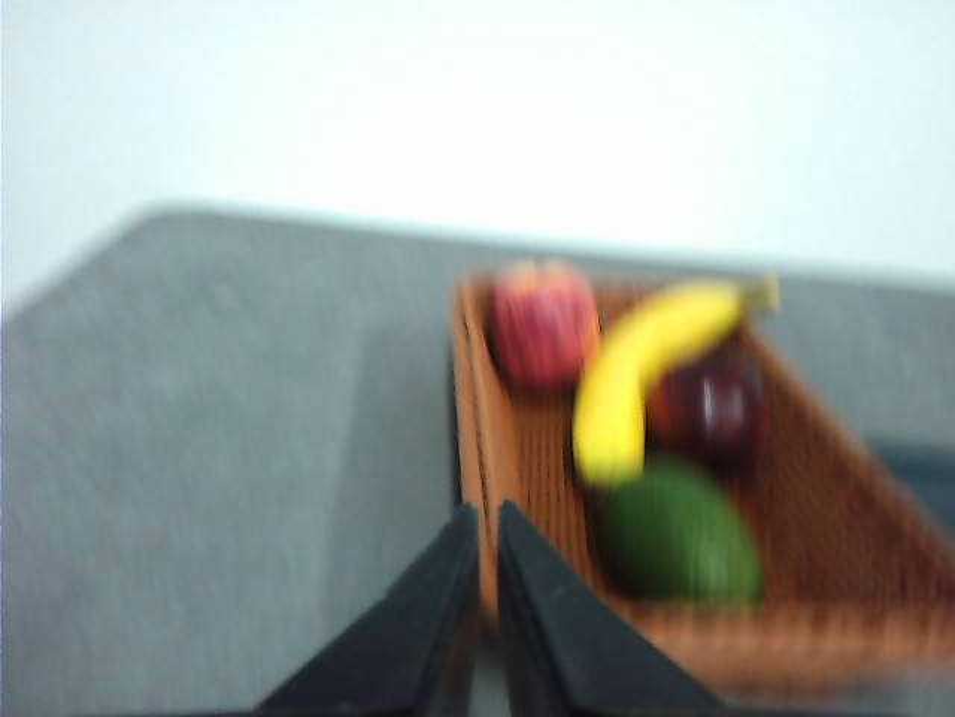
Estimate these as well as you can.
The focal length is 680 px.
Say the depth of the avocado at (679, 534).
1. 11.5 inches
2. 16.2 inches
1. 11.5 inches
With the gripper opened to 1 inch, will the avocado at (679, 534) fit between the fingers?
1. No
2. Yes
1. No
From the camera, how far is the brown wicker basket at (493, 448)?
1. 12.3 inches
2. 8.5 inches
1. 12.3 inches
